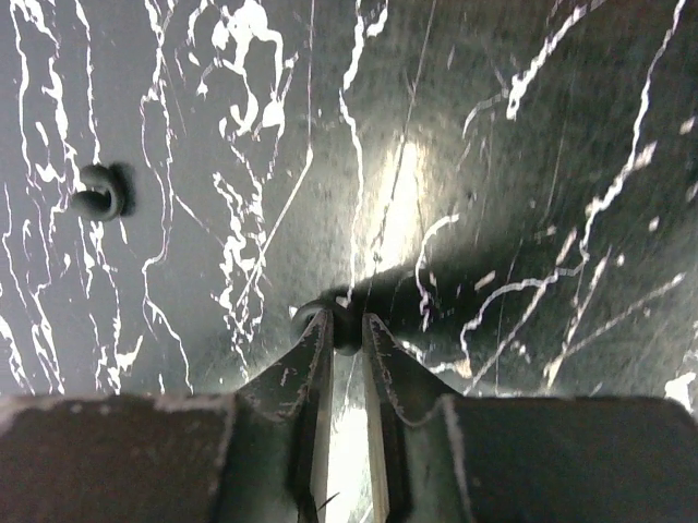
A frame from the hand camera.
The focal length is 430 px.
Between the spot at [401, 175] and the spot at [319, 233], the one lying at greater depth is the spot at [319, 233].
From where the picture was taken, the spot at [348, 118] is about 0.135 m away.
The estimated distance from the spot at [319, 233] to the spot at [432, 208] is 0.043 m.
From the camera's viewpoint, the closer of the spot at [432, 208] and the spot at [284, 342] is the spot at [432, 208].
A string stretched from the spot at [284, 342] to the spot at [401, 175] would measure 0.086 m.
Of the spot at [107, 180] and the spot at [359, 124], the one farther from the camera is the spot at [107, 180].
As the crow flies, the spot at [107, 180] to the spot at [359, 124] is 0.127 m.
